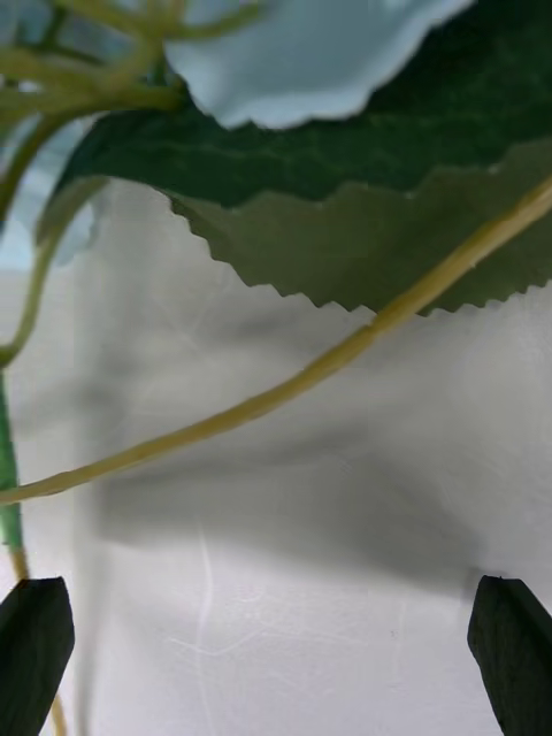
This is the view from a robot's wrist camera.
From where the picture was taken, the surface at (156, 579) is about 128 mm away.
The camera's distance to the surface at (372, 546) comes out to 113 mm.
The distance from the camera to the surface at (409, 534) is 110 mm.
The camera is separated from the surface at (202, 587) by 126 mm.
In camera coordinates, the surface at (121, 427) has a depth of 113 mm.
Measured in 3D, the distance from the surface at (156, 579) to the surface at (409, 534) is 72 mm.
The surface at (92, 290) sits 102 mm from the camera.
